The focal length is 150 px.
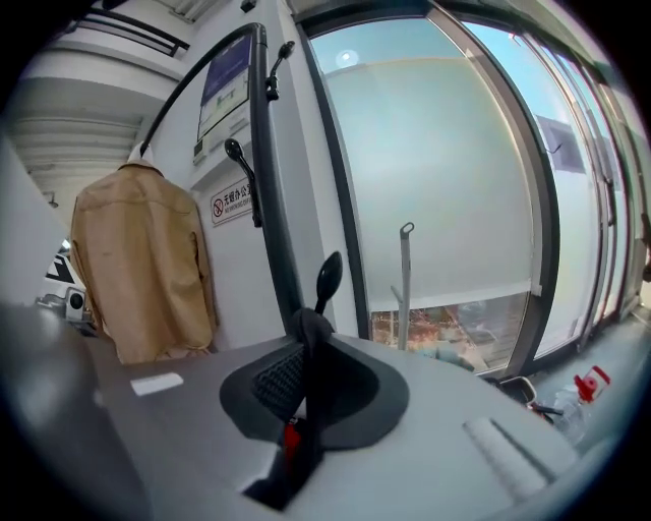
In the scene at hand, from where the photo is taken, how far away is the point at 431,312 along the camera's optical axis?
0.733 metres

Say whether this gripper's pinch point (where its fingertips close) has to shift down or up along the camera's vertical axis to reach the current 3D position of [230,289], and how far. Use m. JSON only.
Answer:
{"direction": "down", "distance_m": 0.065}

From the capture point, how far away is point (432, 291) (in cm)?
60.5

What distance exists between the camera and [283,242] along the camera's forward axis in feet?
0.435

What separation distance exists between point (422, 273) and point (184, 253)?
0.976 m

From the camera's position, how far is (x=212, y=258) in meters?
0.546

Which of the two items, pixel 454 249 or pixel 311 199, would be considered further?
pixel 454 249

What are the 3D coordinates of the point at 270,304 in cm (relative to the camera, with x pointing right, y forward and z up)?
(-17.5, 47.0, -14.9)

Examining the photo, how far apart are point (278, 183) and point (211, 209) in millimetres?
569

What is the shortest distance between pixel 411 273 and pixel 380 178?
43.5 cm

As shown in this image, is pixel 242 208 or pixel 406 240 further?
pixel 242 208

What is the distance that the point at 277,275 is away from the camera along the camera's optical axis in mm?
135

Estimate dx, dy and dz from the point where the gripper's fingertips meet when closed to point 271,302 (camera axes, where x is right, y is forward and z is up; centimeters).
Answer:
(-16.3, 36.0, -8.7)

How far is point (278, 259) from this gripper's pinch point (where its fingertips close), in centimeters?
6.8

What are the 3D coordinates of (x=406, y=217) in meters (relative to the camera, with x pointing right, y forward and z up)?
(0.348, 0.593, 0.177)

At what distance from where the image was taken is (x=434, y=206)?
54.3cm

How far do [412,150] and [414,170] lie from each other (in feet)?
0.314

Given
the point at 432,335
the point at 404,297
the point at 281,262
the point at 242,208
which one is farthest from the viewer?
the point at 432,335

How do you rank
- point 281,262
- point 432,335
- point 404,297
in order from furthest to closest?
point 432,335, point 404,297, point 281,262

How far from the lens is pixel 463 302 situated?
0.567 m

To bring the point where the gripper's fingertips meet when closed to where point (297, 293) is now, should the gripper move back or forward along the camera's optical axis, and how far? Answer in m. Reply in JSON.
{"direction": "forward", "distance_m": 0.034}

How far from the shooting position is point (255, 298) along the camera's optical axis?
0.489 meters

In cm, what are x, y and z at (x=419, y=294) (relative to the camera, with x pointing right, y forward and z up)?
(43.7, 62.8, -16.4)

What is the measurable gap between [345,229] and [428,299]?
19.82 inches

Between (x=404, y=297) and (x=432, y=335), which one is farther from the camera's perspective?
(x=432, y=335)

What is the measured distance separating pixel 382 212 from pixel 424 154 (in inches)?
12.71

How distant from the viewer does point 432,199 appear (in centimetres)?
54.1
